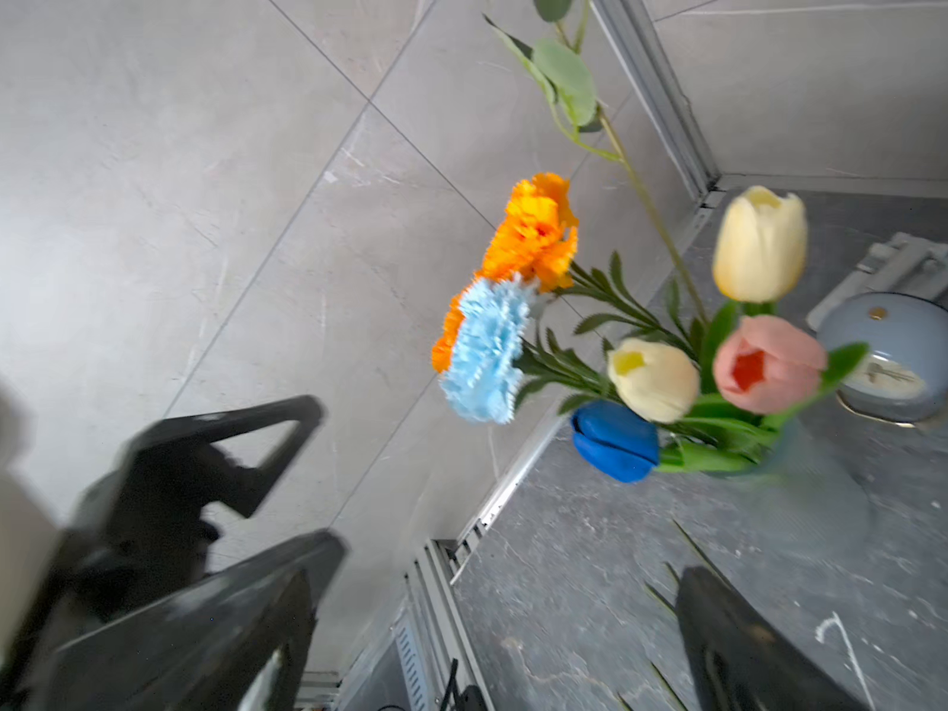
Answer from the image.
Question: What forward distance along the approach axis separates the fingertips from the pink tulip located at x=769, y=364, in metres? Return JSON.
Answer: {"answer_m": 0.060}

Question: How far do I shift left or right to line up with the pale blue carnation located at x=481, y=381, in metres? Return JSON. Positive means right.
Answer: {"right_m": -0.011}

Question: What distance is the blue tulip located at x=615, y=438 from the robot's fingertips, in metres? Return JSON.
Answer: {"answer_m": 0.098}

